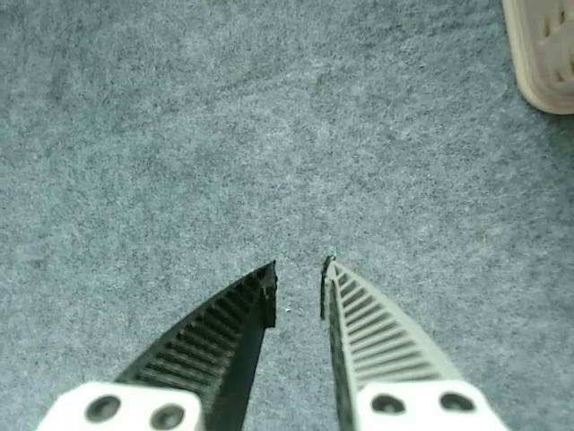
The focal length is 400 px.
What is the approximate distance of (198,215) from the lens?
227 millimetres

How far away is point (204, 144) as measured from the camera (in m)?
0.219

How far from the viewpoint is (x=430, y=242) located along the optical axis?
0.627 feet

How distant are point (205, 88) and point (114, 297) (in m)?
0.141

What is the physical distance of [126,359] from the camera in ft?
0.854

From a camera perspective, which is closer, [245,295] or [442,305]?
[245,295]

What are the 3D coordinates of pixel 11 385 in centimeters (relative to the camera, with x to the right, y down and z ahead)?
(-20.3, 12.5, 29.8)

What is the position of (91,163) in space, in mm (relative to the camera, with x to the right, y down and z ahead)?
(-118, -31, 244)

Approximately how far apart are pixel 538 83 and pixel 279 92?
0.112 m

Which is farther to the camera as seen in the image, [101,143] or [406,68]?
[101,143]

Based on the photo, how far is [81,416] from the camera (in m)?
0.068

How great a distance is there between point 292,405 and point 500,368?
10.9cm

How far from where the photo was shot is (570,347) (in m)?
0.179

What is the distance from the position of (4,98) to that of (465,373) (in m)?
0.311

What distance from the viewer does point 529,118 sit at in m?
0.171

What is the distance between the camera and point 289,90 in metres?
0.201

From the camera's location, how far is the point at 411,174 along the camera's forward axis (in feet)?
0.621

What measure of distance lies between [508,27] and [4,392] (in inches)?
15.45

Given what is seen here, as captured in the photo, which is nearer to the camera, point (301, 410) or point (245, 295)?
point (245, 295)

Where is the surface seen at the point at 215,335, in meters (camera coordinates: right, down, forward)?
(-0.017, 0.028, 0.097)

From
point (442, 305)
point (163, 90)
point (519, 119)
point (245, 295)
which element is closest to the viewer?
point (245, 295)

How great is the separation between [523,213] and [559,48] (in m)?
0.070

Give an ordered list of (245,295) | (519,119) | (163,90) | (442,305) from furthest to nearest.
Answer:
(163,90)
(442,305)
(519,119)
(245,295)
